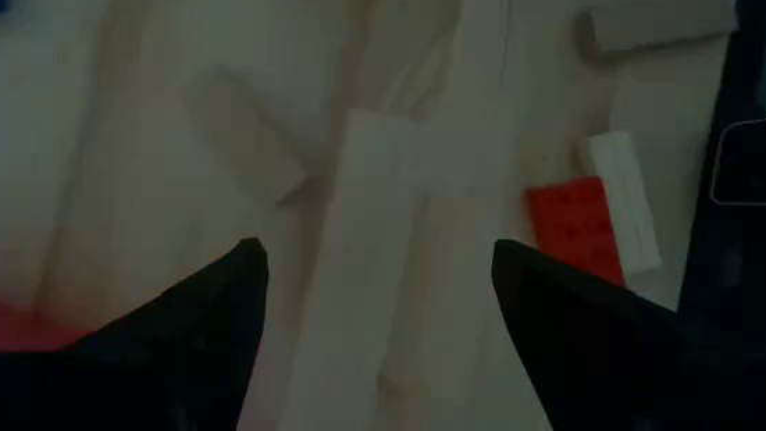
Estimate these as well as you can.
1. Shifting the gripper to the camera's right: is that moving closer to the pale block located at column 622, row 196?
Yes
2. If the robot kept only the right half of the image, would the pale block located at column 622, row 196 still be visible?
Yes
